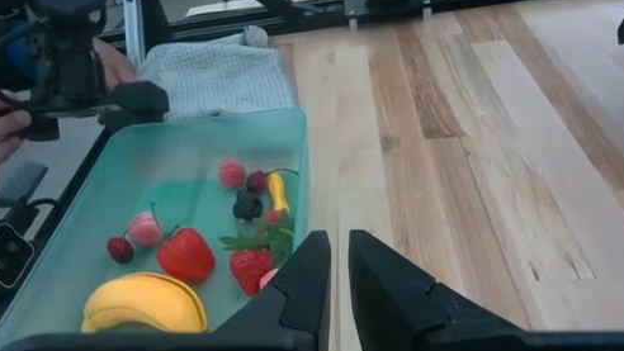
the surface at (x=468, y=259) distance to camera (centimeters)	31.1
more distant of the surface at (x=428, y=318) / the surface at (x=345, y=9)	surface at (x=345, y=9)
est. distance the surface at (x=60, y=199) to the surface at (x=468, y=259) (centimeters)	40.1
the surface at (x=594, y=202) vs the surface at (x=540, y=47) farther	surface at (x=540, y=47)
